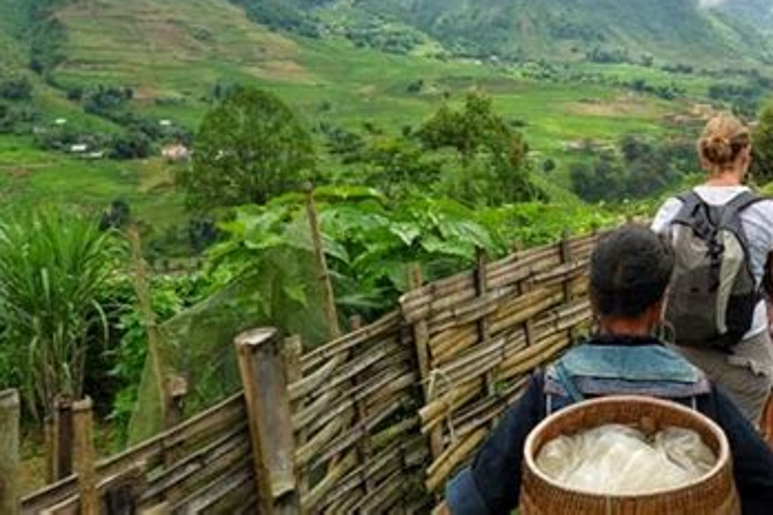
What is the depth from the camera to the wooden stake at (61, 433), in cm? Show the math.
Edges: (60, 395), (59, 479)
True size parallel to the image plane ~ 26.9 cm
Apparent size = sqrt((60 - 59)**2 + (479 - 395)**2) = 84 px
Focal length ~ 960 px
Depth = focal length * true size / apparent size = 960 * 26.9 / 84 = 307.4 cm
